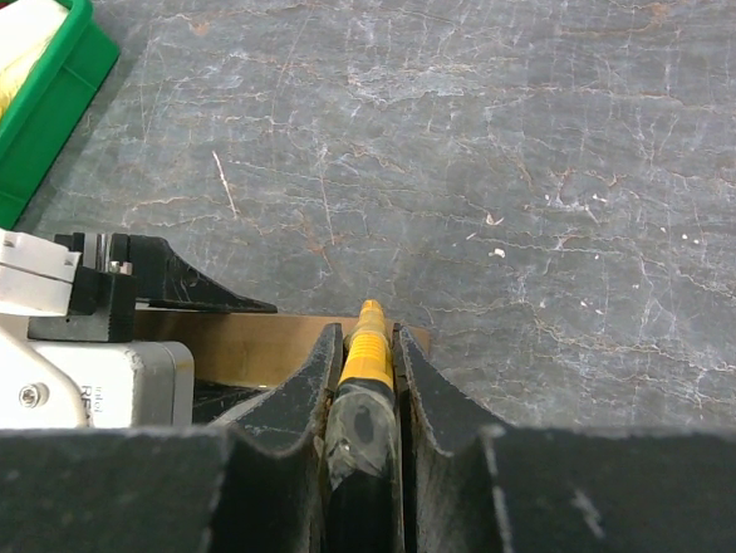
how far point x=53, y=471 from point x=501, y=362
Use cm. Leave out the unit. 31.3
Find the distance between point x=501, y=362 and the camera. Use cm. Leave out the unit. 32.3
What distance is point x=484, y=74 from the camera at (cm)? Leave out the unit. 37.4
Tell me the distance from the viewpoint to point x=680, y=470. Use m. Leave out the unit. 0.032
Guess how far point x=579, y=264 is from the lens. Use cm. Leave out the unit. 32.4
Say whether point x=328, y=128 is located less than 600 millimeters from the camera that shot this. Yes
